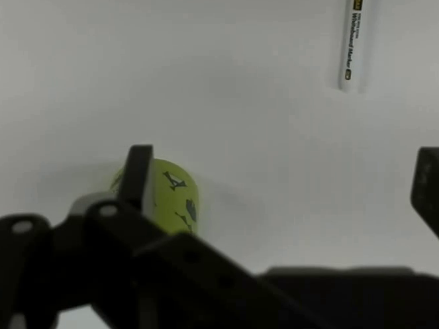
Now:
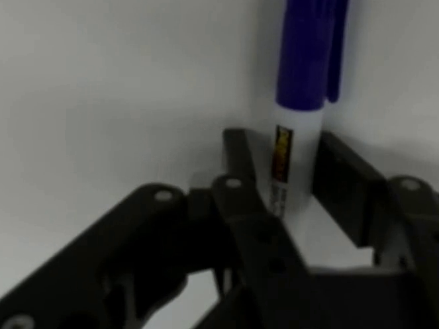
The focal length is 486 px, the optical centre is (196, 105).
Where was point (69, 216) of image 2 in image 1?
[250, 43]
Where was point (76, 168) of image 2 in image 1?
[255, 17]
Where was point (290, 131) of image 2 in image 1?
out of view
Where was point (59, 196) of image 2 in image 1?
[245, 33]
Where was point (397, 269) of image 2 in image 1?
on the gripper
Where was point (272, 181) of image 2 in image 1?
[352, 11]
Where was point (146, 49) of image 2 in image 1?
out of view
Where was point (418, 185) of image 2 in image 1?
on the gripper
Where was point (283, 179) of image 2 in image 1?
[358, 9]
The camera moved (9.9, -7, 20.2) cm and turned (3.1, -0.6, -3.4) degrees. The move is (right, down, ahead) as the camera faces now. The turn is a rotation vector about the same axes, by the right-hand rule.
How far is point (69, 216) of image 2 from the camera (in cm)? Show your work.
In image 1: (250, 43)
Lens distortion: small
Without the rotation = (250, 43) rotated by (-3.1, 0.6, 3.4) degrees = (258, 73)
Parallax in x = 258 - 69 = 189 px
Pixels from centre = 258 - 196 = 62 px
Depth = (focal length * move right - pixels from centre * move ahead) / parallax = (486 * 9.9 - 62 * 20.2) / 189 = (4811.4 - 1252.4) / 189 = 3559 / 189 = 18.8 cm
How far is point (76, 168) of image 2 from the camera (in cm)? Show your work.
In image 1: (255, 17)
Lens distortion: small
Without the rotation = (255, 17) rotated by (-3.1, 0.6, 3.4) degrees = (264, 48)
Parallax in x = 264 - 76 = 188 px
Pixels from centre = 264 - 196 = 68 px
Depth = (focal length * move right - pixels from centre * move ahead) / parallax = (486 * 9.9 - 68 * 20.2) / 188 = (4811.4 - 1373.6) / 188 = 3437.8 / 188 = 18.3 cm
